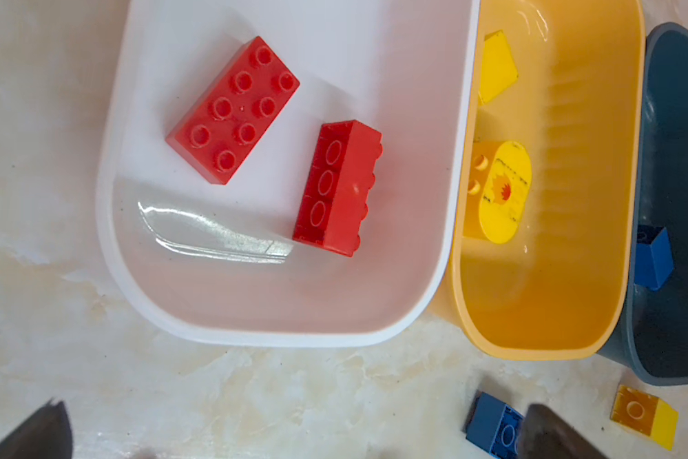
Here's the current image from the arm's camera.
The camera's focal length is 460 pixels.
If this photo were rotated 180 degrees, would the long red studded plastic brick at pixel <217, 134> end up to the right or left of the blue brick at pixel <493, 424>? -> right
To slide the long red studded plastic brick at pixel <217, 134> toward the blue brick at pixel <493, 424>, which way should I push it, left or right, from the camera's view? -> right
